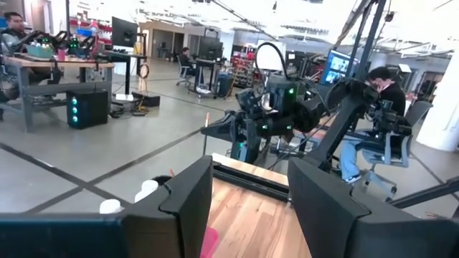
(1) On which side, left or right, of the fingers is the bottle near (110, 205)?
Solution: Left
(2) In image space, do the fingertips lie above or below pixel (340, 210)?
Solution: Above
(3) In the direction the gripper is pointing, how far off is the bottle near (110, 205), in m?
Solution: Roughly 0.196 m
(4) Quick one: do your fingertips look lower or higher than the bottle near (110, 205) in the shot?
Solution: Higher
